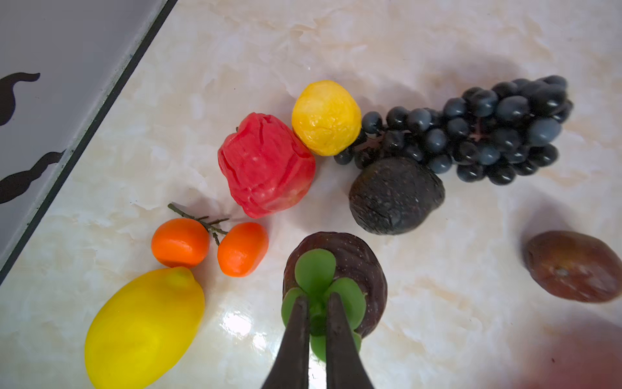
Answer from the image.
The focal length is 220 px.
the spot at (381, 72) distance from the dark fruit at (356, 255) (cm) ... 18
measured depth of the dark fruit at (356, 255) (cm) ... 12
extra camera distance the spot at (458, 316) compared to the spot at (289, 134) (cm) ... 3
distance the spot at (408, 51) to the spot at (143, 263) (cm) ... 32
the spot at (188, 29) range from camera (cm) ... 22
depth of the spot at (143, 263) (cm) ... 20
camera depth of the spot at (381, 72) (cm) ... 22
